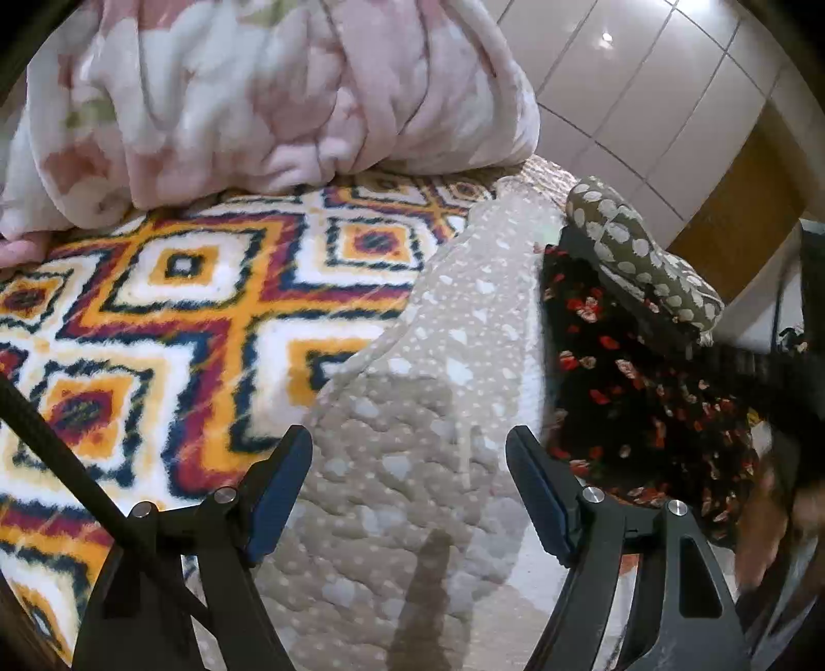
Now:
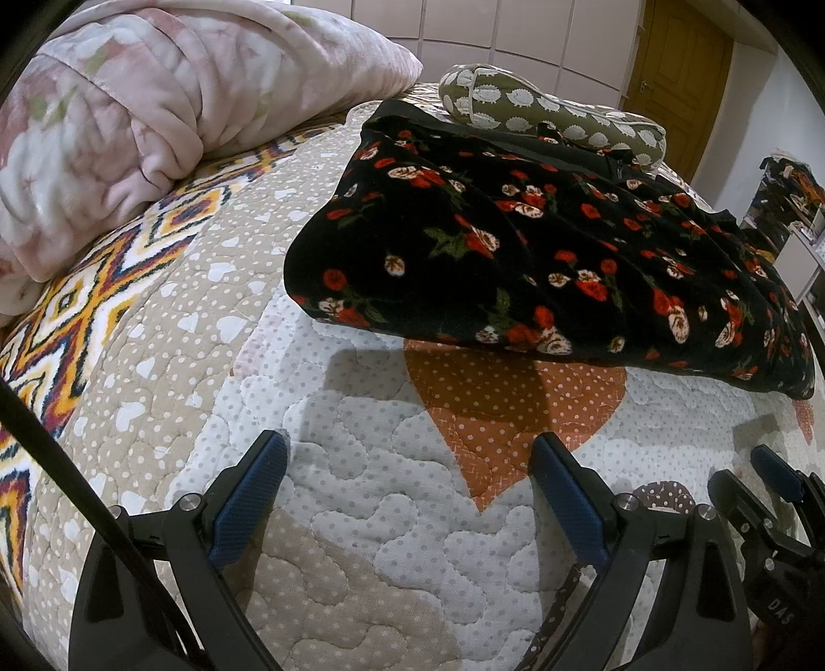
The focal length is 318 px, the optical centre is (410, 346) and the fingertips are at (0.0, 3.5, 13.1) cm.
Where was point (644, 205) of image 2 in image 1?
[706, 409]
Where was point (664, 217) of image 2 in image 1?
[715, 423]
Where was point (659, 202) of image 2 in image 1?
[714, 409]
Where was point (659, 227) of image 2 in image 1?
[710, 432]
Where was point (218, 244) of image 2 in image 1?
[444, 329]
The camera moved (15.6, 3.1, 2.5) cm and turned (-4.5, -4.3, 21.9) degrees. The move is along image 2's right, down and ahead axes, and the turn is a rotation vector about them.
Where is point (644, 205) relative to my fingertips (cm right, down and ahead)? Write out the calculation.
In image 1: (706, 409)
Lens distortion: too large to triangulate
Depth: about 17.5 cm
Right of the camera: about 17.8 cm
Down from the camera: about -10.7 cm
From the fingertips = (right, down, depth) - fingertips = (17.8, -10.7, 17.5) - (0.0, 3.5, 13.1) = (17.8, -14.2, 4.4) cm
Between the fingers? no
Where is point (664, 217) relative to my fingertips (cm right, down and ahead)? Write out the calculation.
In image 1: (715, 423)
Lens distortion: too large to triangulate
Depth: about 16.0 cm
Right of the camera: about 18.4 cm
Down from the camera: about -9.4 cm
From the fingertips = (right, down, depth) - fingertips = (18.4, -9.4, 16.0) - (0.0, 3.5, 13.1) = (18.4, -12.9, 2.9) cm
Between the fingers? no
